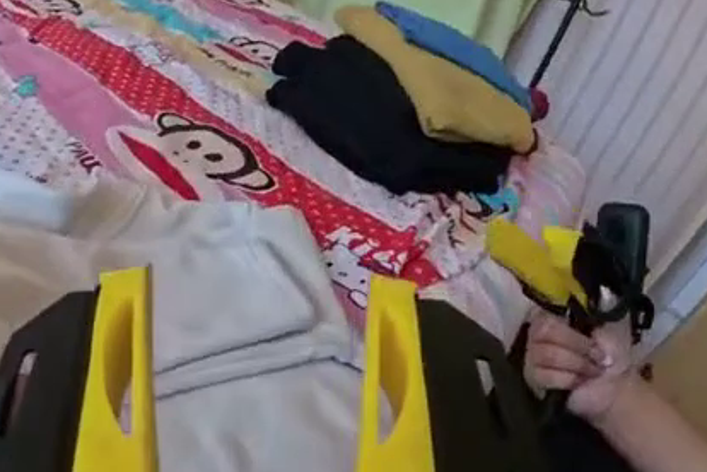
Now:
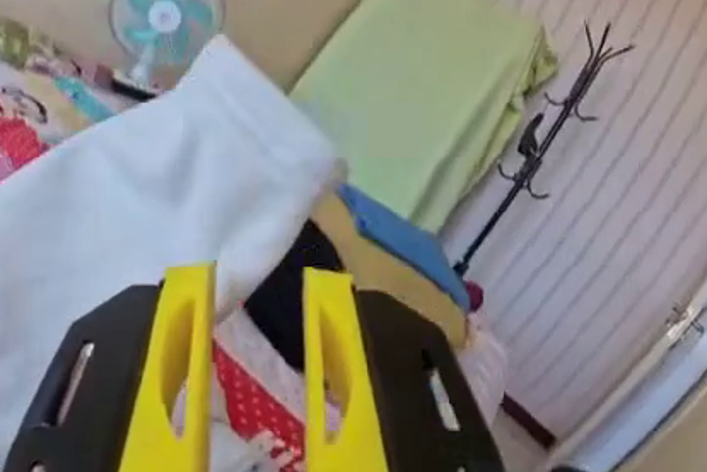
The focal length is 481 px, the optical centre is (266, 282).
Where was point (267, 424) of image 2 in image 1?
[344, 223]
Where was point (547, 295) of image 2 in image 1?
[621, 116]
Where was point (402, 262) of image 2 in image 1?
[451, 61]
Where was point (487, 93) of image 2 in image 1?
out of view
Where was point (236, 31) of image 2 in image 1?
out of view
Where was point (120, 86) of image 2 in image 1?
out of view
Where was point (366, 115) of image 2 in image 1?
out of view
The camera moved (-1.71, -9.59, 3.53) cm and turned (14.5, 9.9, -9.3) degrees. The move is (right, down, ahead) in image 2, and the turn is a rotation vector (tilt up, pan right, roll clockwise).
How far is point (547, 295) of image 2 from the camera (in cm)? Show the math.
Match in image 1: (621, 116)
Lens distortion: too large to triangulate
Depth by eye ≈ 259.9 cm
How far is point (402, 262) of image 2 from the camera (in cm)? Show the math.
Match in image 1: (451, 61)
Lens distortion: too large to triangulate
Depth by eye ≈ 82.5 cm
